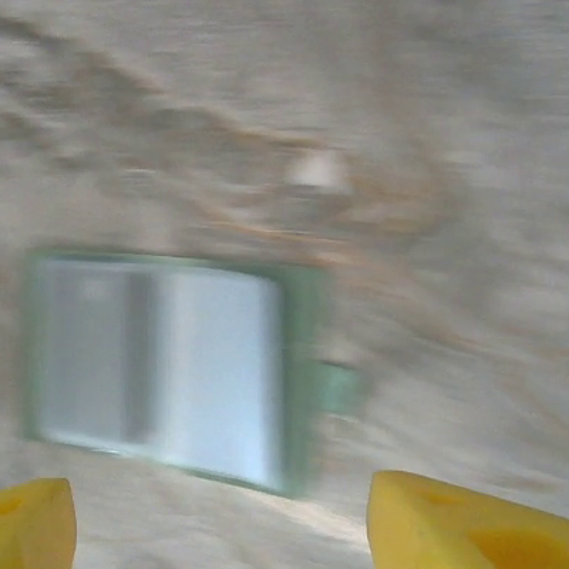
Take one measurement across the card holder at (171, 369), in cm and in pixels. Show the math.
Physical span ≈ 10.2 cm
Edges: (177, 466), (194, 259)
Span in the image = √((194 - 177)² + (466 - 259)²) = 208 px
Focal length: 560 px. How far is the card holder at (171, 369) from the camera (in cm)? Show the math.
Depth = focal length × physical span / span in the image = 560 × 10.2 / 208 = 27.5 cm
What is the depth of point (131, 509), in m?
0.286
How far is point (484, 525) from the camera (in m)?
0.071
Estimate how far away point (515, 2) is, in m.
0.207
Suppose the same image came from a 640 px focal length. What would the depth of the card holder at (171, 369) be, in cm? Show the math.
Depth = focal length × physical span / span in the image = 640 × 10.2 / 208 = 31.4 cm
